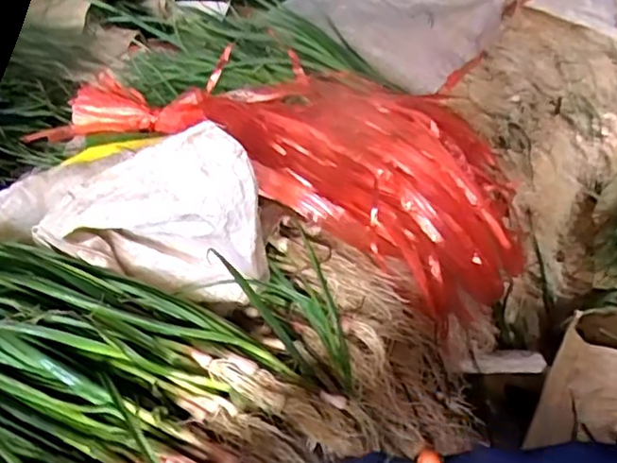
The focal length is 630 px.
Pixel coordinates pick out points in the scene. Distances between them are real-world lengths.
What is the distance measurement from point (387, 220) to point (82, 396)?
338 millimetres

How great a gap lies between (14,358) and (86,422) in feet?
0.255

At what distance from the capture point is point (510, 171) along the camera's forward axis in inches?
39.50

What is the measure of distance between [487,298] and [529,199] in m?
0.397

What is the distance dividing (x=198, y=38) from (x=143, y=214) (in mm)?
519

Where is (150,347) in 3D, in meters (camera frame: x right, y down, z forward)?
(-0.128, 0.094, 0.514)

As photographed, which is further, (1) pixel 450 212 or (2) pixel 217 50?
(2) pixel 217 50

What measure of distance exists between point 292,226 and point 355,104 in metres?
0.202

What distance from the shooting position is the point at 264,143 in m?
0.698

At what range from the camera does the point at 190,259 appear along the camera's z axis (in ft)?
1.934

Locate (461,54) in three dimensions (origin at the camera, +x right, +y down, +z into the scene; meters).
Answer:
(0.219, -0.253, 0.902)

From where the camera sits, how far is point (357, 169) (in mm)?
713

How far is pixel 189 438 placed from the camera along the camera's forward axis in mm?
486

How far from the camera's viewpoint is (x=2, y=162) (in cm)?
109.0

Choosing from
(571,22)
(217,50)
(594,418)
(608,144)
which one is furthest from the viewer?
(608,144)

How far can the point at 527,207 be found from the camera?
43.26 inches

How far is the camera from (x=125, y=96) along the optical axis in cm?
77.9

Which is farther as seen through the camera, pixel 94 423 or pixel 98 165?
pixel 98 165

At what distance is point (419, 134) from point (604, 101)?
98.6 centimetres

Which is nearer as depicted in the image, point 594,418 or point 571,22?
point 594,418

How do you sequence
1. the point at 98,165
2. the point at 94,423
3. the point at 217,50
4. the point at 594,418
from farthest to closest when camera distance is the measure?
1. the point at 594,418
2. the point at 217,50
3. the point at 98,165
4. the point at 94,423

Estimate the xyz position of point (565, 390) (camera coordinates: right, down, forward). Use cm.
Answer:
(41.9, 26.0, 102.8)

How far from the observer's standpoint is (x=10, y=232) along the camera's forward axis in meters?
0.745
